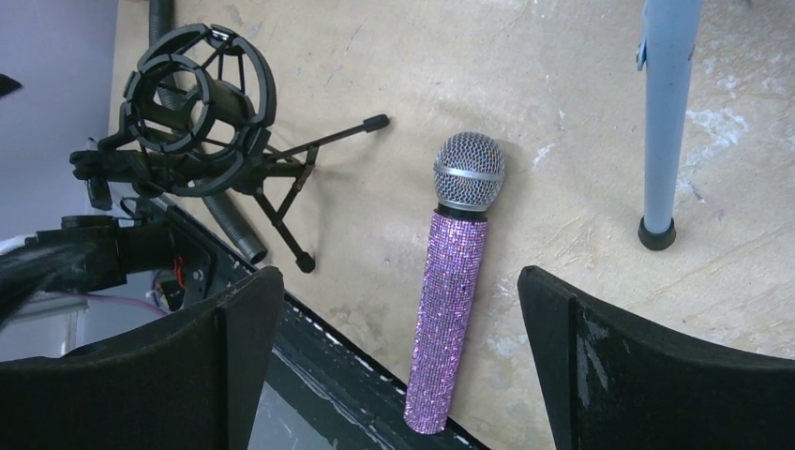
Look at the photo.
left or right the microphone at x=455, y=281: Right
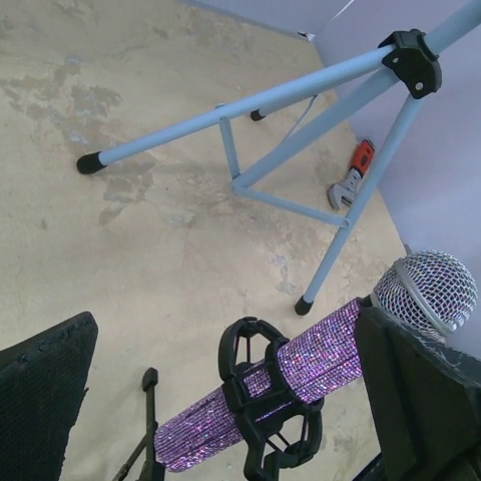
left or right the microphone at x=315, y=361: Right
